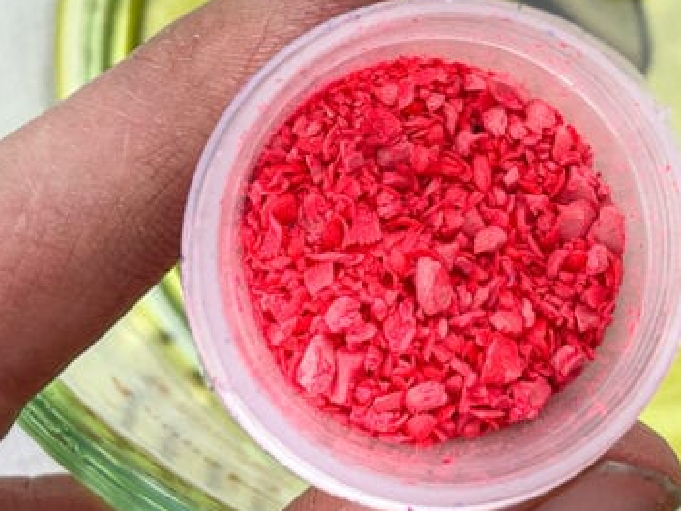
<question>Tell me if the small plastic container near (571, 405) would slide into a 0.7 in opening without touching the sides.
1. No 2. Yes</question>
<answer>1</answer>
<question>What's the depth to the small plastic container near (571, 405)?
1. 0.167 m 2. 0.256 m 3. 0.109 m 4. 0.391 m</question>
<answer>1</answer>
